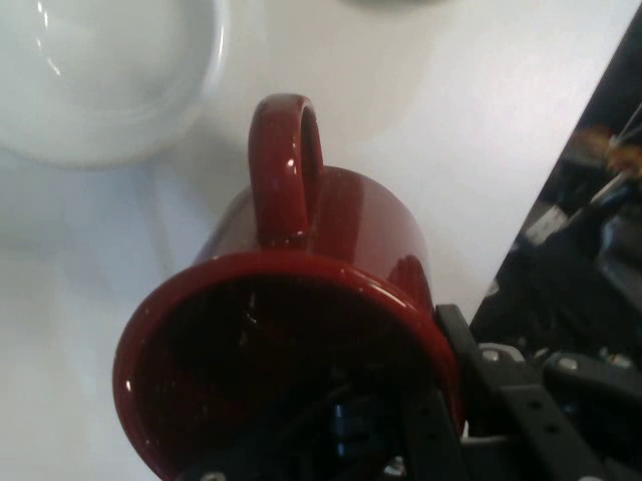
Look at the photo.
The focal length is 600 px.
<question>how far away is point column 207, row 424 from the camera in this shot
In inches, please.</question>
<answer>Point column 207, row 424 sits about 7.2 inches away.</answer>
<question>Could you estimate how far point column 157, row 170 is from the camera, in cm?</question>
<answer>About 36.6 centimeters from the camera.</answer>
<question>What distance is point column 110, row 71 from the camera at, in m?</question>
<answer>About 0.349 meters from the camera.</answer>
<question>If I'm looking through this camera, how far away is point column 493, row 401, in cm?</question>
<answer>That's 12.1 centimeters.</answer>
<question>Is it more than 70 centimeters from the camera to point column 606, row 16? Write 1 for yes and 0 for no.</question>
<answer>0</answer>
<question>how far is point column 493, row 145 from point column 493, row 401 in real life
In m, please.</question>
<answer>0.271 meters</answer>
